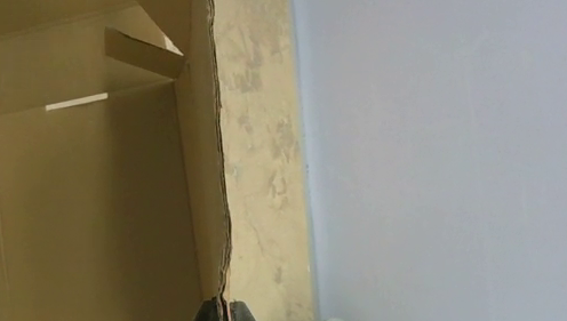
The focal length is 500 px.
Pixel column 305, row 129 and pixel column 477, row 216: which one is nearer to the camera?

Pixel column 477, row 216 is nearer.

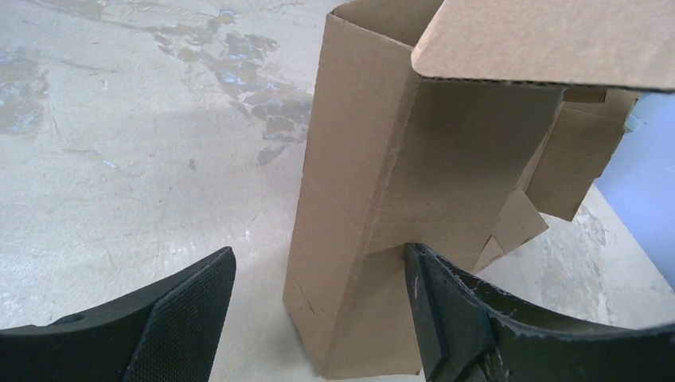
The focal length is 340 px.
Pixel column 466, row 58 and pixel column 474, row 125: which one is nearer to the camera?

Pixel column 466, row 58 is nearer.

